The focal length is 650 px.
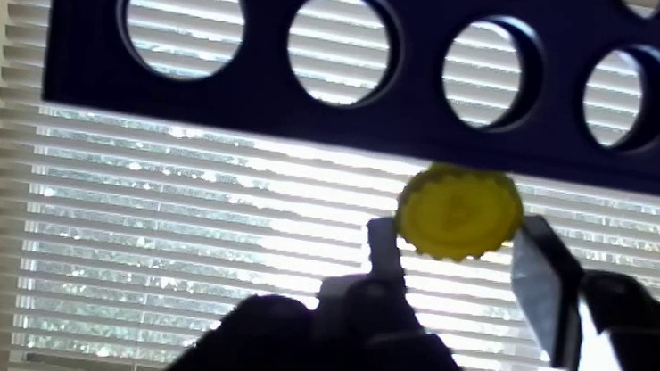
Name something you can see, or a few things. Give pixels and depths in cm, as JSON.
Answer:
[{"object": "blue upright rack", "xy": [423, 2], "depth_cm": 14.6}, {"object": "yellow disc", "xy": [457, 213], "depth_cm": 16.2}]

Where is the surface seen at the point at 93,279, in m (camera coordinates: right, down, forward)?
(-0.269, 0.107, 0.751)

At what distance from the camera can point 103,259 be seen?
0.748 meters

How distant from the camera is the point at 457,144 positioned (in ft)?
0.499

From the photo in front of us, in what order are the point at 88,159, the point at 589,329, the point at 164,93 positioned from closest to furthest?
the point at 589,329 < the point at 164,93 < the point at 88,159

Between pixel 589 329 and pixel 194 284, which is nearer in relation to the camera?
pixel 589 329

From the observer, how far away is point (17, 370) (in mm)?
760

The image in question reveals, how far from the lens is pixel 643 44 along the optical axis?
15.6cm

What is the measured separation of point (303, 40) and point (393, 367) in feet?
2.123

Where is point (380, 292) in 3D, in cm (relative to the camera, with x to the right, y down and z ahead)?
(0.9, 2.0, 12.3)

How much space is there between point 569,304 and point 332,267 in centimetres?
64.9

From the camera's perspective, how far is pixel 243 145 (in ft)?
2.428

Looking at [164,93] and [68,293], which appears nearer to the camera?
[164,93]

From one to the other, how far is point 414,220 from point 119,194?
2.065 feet

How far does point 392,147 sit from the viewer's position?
0.150 metres

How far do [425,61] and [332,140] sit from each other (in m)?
0.028

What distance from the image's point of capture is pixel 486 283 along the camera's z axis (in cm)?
79.3

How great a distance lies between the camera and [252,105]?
14.3 cm
